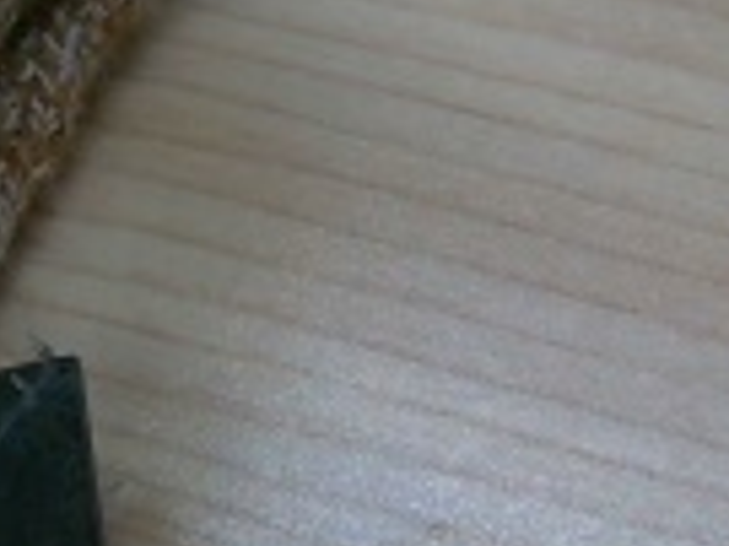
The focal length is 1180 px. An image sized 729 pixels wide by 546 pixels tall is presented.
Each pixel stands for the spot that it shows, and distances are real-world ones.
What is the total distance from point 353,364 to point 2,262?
36mm

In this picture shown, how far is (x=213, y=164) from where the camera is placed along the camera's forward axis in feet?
0.393

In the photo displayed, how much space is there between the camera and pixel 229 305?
11.2cm

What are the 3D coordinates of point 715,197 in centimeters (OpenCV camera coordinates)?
(3.4, -0.7, 10.9)

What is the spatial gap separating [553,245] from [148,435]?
4.0 cm

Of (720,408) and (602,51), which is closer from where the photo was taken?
(720,408)

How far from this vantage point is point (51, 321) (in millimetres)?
114

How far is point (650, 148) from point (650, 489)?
0.115 feet

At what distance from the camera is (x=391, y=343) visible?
10.7cm

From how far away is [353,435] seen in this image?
0.338 feet

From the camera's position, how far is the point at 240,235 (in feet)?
0.378

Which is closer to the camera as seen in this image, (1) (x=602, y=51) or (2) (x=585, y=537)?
(2) (x=585, y=537)

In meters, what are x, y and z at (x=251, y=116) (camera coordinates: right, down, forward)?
(-0.011, -0.016, 0.122)

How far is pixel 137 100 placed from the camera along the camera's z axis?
12.5 centimetres

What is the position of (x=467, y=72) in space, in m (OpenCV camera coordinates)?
(0.011, -0.020, 0.121)

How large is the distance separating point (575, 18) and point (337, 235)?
0.035m

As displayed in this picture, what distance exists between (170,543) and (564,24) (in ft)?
0.212

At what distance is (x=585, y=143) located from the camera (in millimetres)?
115

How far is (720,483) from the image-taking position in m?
0.096
